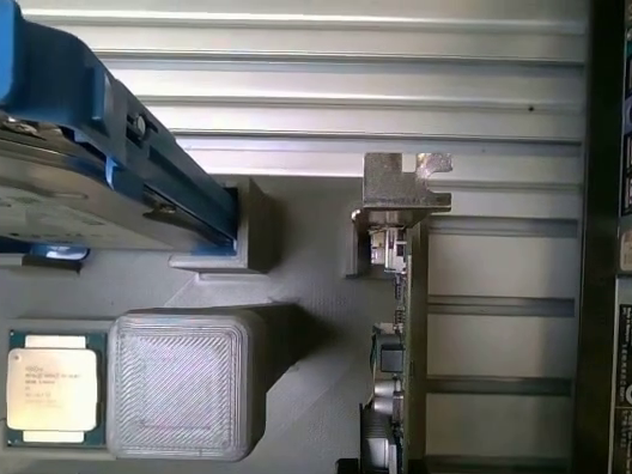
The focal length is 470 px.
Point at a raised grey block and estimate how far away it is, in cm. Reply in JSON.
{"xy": [184, 383], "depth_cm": 8.5}
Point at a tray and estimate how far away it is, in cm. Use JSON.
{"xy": [311, 311], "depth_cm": 22.6}
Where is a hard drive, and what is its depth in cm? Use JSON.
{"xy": [72, 180], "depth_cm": 10.2}
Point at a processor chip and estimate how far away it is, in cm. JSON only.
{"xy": [53, 388], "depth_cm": 21.1}
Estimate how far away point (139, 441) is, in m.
0.085
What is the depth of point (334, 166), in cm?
23.3
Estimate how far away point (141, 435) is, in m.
0.085
